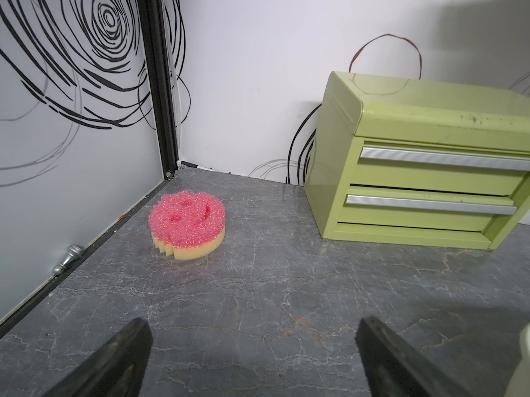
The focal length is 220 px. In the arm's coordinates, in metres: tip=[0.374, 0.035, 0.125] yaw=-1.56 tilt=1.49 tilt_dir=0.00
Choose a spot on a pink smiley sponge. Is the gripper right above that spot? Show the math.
Pink smiley sponge: at (187, 217)
Spot straight below the gripper: below the image
Gap right in the image ≈ -0.079 m
Gap up in the image ≈ 0.186 m
Image right, in the arm's axes = (cos(yaw), sin(yaw)) = (cos(-1.56), sin(-1.56)) = (0.011, -1.000)
Image up, in the arm's axes = (-sin(yaw), cos(yaw)) = (1.000, 0.011)
Move = gap right × image right + gap up × image up = -0.079 × (0.011, -1.000) + 0.186 × (1.000, 0.011) = (0.185, 0.081) m
Target = tip + move = (0.374, 0.035) + (0.185, 0.081) = (0.559, 0.116) m
Length of the move = √(0.185² + 0.081²) = 0.202 m
Lined up (within 0.02 m)? 0.202 ≥ 0.02, so no
